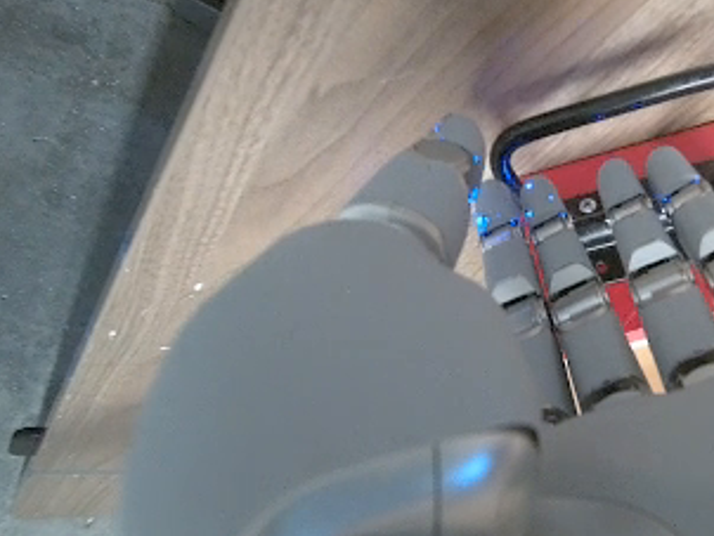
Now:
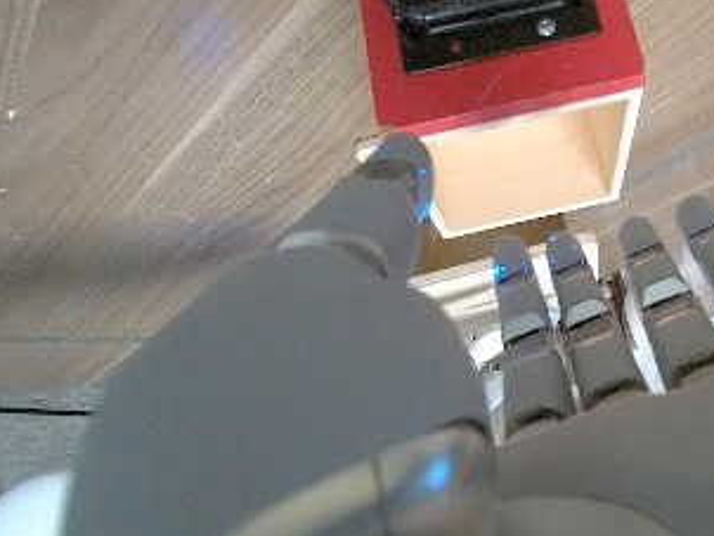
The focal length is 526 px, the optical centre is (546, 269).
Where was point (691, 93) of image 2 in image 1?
out of view
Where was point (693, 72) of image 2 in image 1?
out of view
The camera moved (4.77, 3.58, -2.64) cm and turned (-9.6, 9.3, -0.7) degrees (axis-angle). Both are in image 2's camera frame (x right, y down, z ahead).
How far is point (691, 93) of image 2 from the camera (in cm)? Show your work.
Same point in image 1: out of view, so can't triangulate
Estimated depth ≈ 41.6 cm
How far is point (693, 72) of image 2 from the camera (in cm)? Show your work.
Same point in image 1: out of view, so can't triangulate
Estimated depth ≈ 38.9 cm
